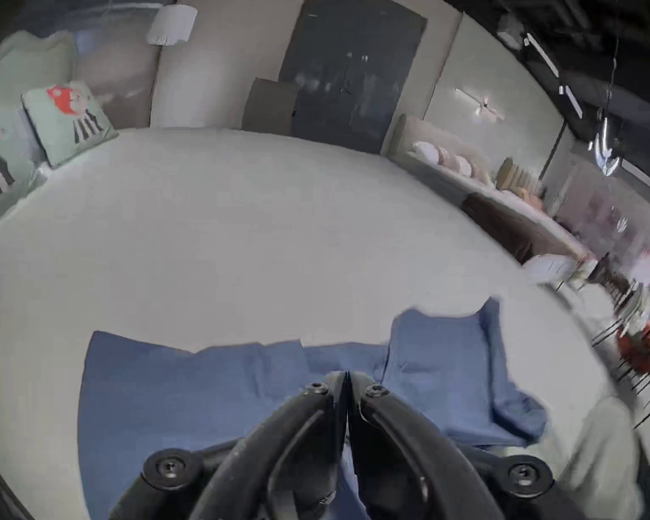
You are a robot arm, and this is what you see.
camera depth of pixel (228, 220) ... 35.9 cm
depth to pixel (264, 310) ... 24.0 cm
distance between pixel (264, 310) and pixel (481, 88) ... 410.2 cm
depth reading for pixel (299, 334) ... 22.7 cm
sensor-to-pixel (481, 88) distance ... 243.6 cm
